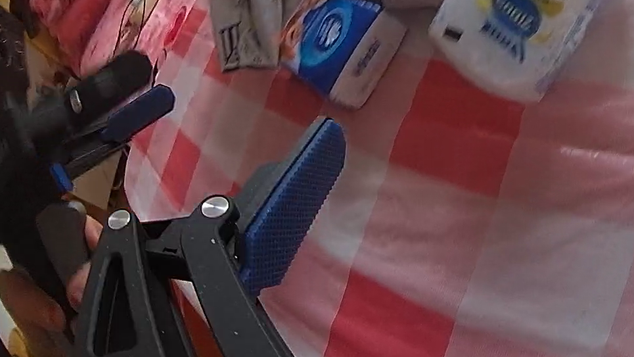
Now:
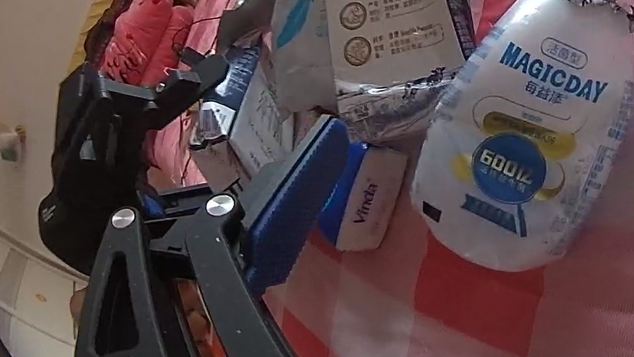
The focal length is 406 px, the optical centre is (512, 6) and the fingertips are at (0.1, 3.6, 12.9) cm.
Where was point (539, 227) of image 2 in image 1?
[532, 59]
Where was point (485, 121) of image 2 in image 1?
out of view
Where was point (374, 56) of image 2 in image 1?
out of view
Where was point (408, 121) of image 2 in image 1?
out of view
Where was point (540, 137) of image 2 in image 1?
out of view
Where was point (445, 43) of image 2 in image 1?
out of view
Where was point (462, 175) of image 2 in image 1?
[483, 7]
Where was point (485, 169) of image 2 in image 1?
[499, 9]
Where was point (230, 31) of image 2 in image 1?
out of view
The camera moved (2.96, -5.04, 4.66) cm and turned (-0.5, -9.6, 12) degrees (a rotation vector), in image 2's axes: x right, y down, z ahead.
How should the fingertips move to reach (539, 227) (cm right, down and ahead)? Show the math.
Same point in image 1: (532, 59)
Lens distortion: too large to triangulate
Depth by eye ≈ 10.6 cm
Right of the camera ≈ 0.8 cm
Down from the camera ≈ 6.5 cm
From the fingertips = (right, down, depth) - fingertips = (0.8, 6.5, 10.6) - (0.1, 3.6, 12.9) = (0.7, 2.9, -2.3) cm
Between the fingers? no
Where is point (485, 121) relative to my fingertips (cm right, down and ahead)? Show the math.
Same point in image 1: out of view, so can't triangulate
Depth by eye ≈ 11.6 cm
Right of the camera = (x - centre x) · depth / focal length = (485 - 512) · 11.6 / 406 = -0.8 cm
Down from the camera = (y - centre y) · depth / focal length = (121 - 6) · 11.6 / 406 = 3.3 cm
From the fingertips = (right, down, depth) - fingertips = (-0.8, 3.3, 11.6) - (0.1, 3.6, 12.9) = (-0.9, -0.3, -1.3) cm
Between the fingers? yes
